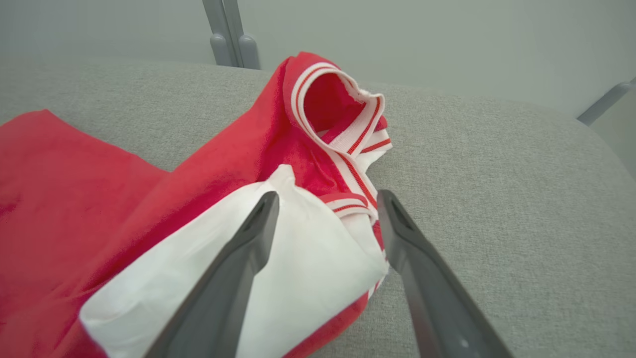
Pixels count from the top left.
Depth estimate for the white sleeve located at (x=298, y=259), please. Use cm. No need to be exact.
approximately 12 centimeters
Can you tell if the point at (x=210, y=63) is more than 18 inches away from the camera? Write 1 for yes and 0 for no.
1
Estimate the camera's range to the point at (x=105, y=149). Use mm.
approximately 188 millimeters
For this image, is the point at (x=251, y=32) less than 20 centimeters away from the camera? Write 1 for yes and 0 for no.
0
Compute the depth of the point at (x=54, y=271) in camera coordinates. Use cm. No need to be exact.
approximately 14 centimeters
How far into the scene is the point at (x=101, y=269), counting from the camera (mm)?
approximately 115 millimeters
